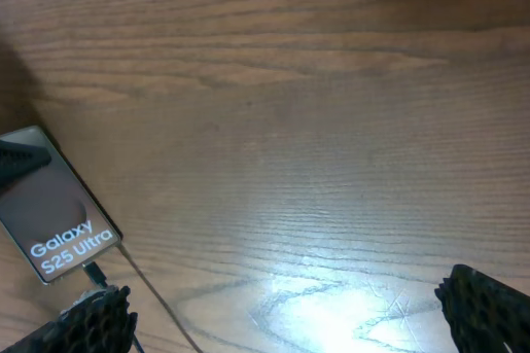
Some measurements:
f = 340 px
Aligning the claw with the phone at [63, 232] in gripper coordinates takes 9 inches left and 5 inches down.
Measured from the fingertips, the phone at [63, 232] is 13 inches away.
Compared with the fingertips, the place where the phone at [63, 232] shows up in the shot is higher.
